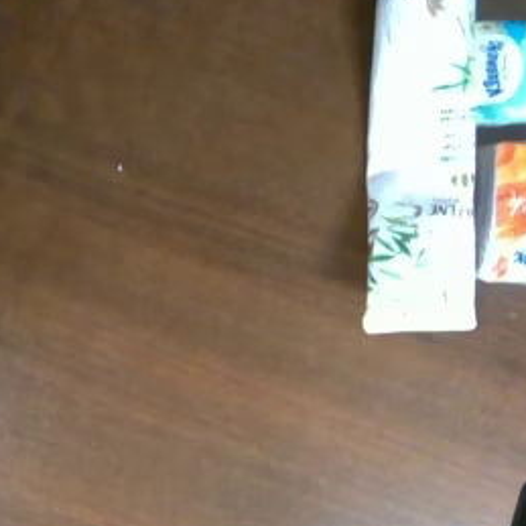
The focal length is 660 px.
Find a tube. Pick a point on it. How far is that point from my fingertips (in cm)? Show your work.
Where the fingertips would meet: pixel (184, 523), depth ≈ 9.5 cm
Tube: pixel (421, 106), depth ≈ 33.3 cm
Forward = object depth - fingertip depth = 33.3 - 9.5 = 23.8 cm
Right of the fingertips ≈ 11.7 cm
Down from the fingertips ≈ -12.7 cm
Straight-line distance = sqrt(forward^2 + right^2 + down^2) = sqrt(23.8^2 + 11.7^2 + (-12.7)^2) = 29.4 cm
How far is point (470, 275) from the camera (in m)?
0.347
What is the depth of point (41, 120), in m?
0.374
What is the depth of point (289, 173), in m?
0.375
